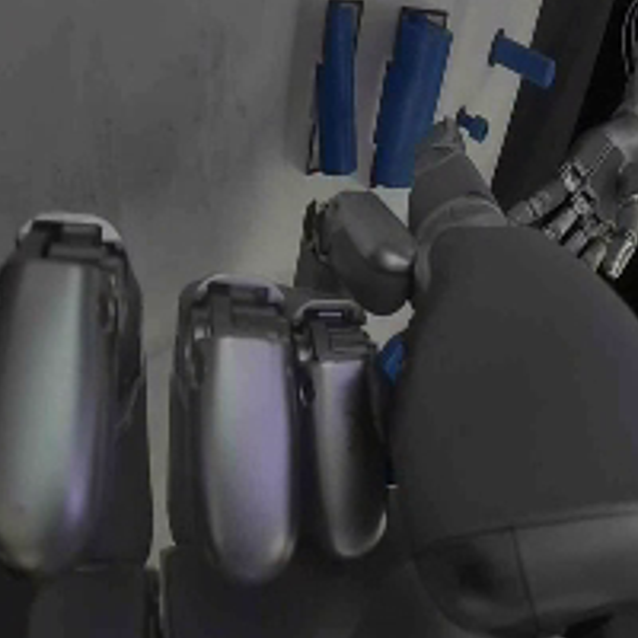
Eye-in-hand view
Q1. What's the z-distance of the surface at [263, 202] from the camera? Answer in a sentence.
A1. Along the camera's viewing axis, the surface at [263, 202] is 168 millimeters out.

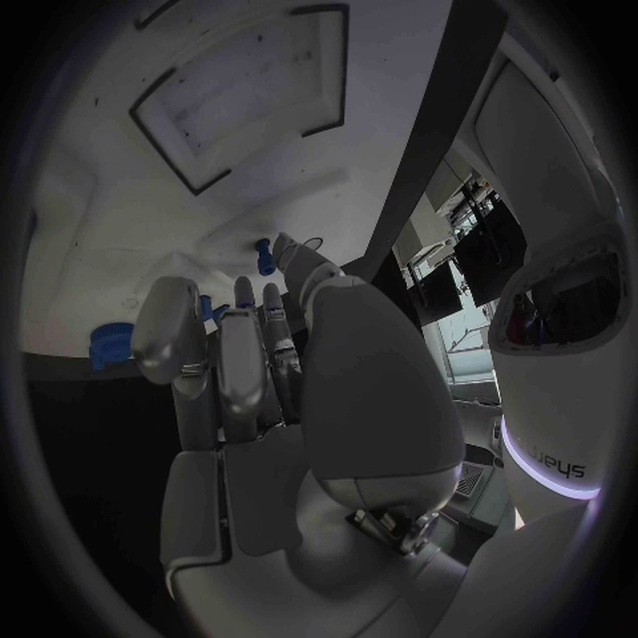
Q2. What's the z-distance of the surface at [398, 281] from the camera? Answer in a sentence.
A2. Along the camera's viewing axis, the surface at [398, 281] is 1407 millimeters out.

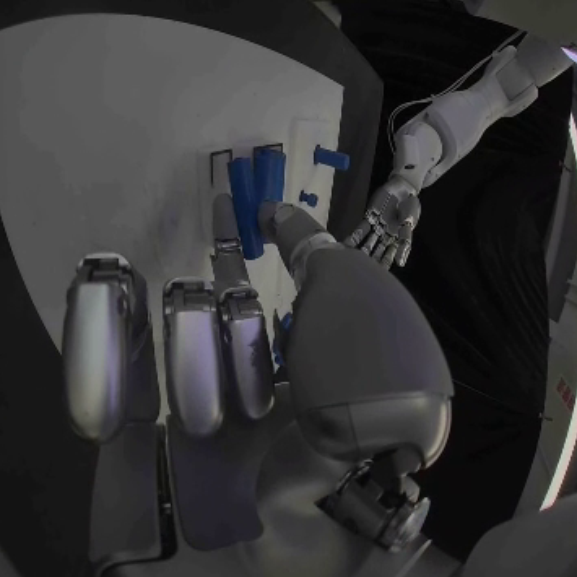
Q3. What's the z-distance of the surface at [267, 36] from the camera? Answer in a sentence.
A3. Along the camera's viewing axis, the surface at [267, 36] is 132 millimeters out.

